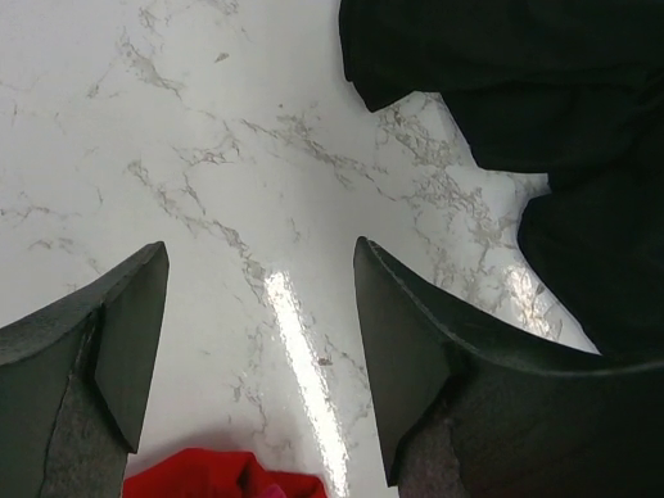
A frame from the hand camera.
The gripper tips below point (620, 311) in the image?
No.
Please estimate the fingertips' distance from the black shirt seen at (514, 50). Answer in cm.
The fingertips are 28.9 cm from the black shirt seen at (514, 50).
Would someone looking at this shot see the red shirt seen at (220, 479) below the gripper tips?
Yes.
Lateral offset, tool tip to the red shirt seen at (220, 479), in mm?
Around 29 mm to the left.
